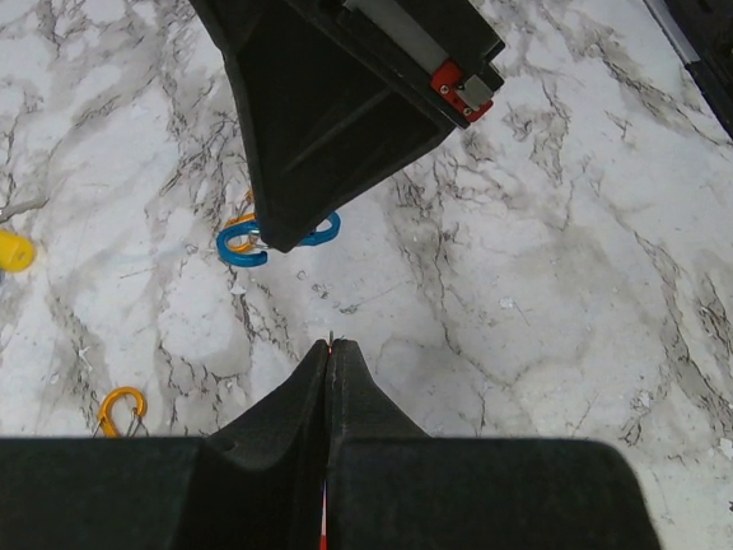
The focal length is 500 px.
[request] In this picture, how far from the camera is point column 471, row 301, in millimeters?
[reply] 271 millimeters.
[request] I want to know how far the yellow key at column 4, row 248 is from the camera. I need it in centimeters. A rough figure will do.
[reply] 30 centimeters.
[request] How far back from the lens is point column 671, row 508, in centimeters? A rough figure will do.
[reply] 21 centimeters.
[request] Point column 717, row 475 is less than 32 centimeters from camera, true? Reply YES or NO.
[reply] YES.
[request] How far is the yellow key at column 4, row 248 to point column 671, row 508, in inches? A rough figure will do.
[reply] 15 inches.
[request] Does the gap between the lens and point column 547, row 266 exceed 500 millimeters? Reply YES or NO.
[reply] NO.
